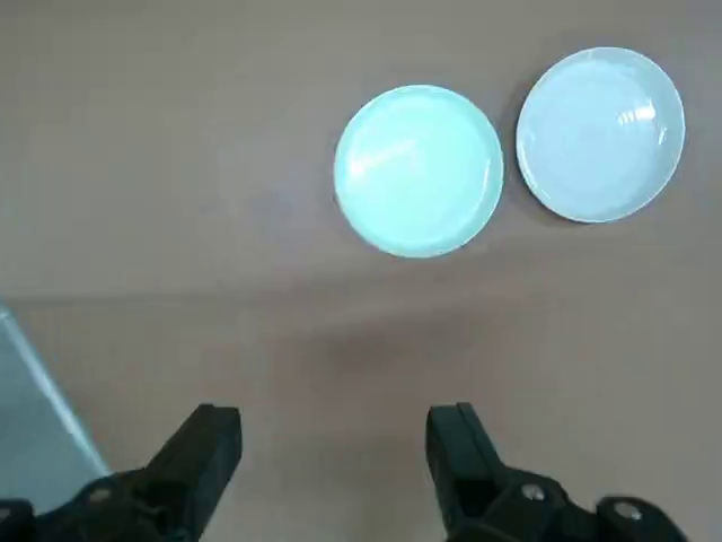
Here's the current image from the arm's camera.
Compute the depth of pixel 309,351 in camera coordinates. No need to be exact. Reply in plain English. Looking through the camera, pixel 309,351 is about 518 mm away.
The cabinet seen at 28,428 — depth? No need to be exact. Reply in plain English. The camera sees the cabinet seen at 28,428 at a depth of 459 mm.
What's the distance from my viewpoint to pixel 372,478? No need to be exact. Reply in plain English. Along the camera's viewing axis, pixel 372,478 is 544 mm out.
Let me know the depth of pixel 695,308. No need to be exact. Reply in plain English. Pixel 695,308 is at a depth of 523 mm.
